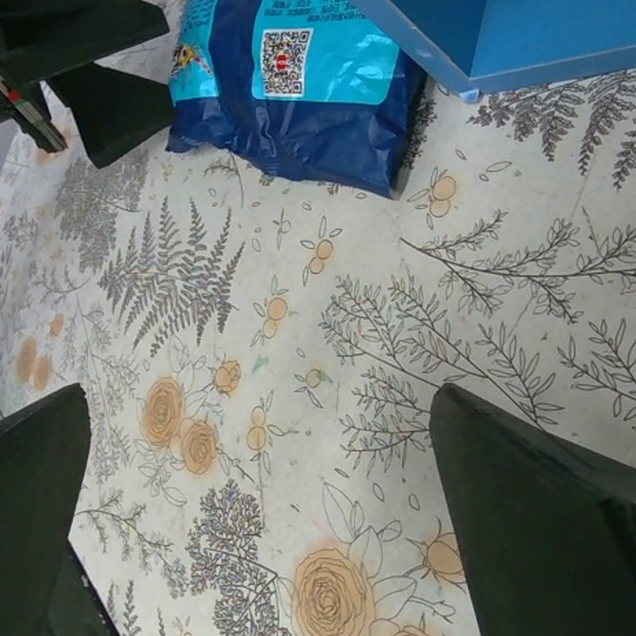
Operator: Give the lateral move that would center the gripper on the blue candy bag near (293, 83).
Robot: 1.5 centimeters right
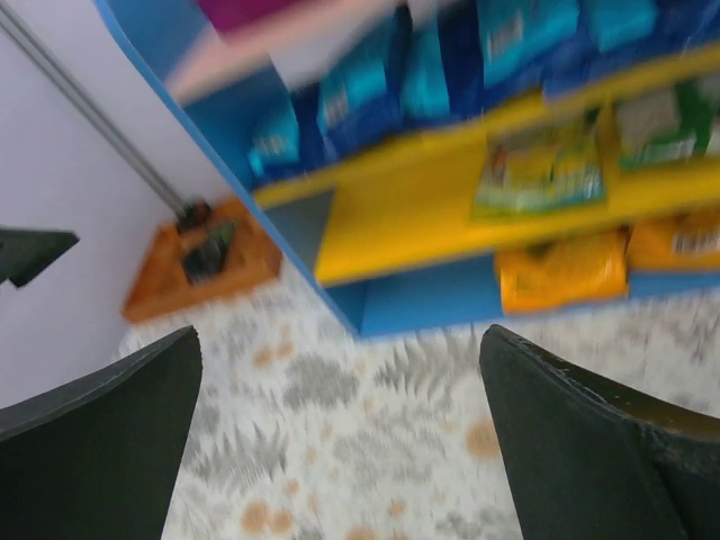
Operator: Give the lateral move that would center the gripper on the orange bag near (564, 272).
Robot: 24.0 centimeters right
